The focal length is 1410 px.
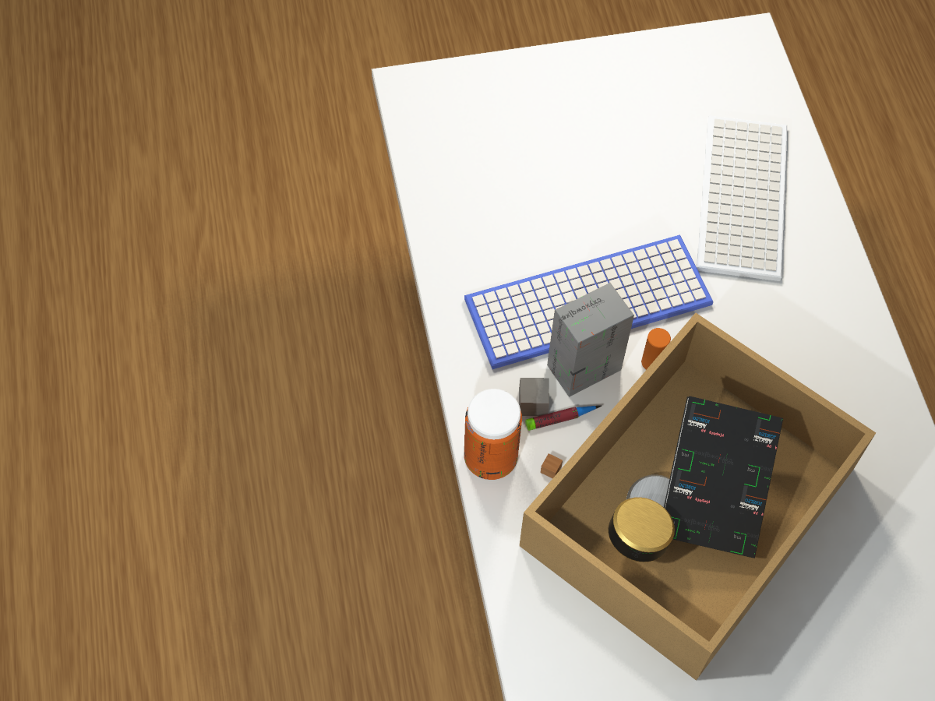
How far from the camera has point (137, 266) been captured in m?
2.99

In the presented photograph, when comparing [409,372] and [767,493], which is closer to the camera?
[767,493]

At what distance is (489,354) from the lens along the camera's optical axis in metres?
2.10

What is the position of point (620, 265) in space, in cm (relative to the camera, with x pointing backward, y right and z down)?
(-218.1, 23.7, -13.1)

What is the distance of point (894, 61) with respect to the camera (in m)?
3.30

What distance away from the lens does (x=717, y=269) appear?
218.3 cm

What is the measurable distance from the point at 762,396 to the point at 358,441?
999 mm

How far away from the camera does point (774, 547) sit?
77.54 inches

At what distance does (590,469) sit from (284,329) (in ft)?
3.56

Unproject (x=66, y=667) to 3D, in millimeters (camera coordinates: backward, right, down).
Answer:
(-2563, -729, 576)

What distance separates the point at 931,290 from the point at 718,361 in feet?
3.72

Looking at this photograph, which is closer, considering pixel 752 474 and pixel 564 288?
pixel 752 474

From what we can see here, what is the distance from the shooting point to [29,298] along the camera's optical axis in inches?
115.85

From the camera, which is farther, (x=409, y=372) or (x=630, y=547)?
(x=409, y=372)

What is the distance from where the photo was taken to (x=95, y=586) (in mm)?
2639

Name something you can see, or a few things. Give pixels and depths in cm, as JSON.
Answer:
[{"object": "marker", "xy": [558, 417], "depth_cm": 204.9}]

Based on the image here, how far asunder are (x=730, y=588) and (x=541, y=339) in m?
0.46

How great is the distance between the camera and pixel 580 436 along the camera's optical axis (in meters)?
2.05
